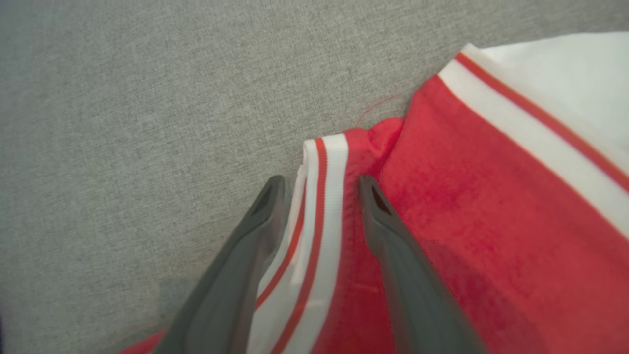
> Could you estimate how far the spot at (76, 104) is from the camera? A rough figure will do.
13 centimetres
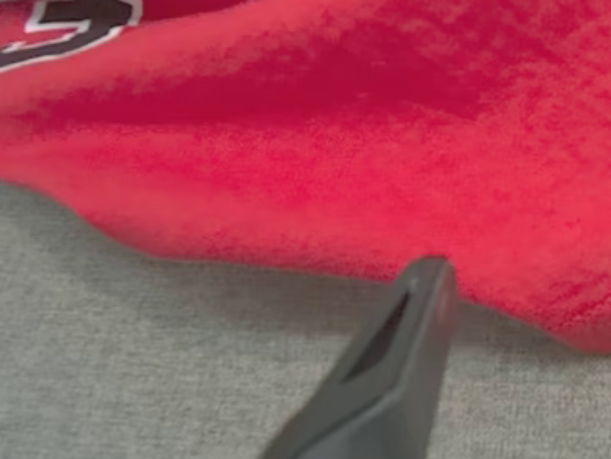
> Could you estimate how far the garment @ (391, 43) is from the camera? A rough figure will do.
16 centimetres
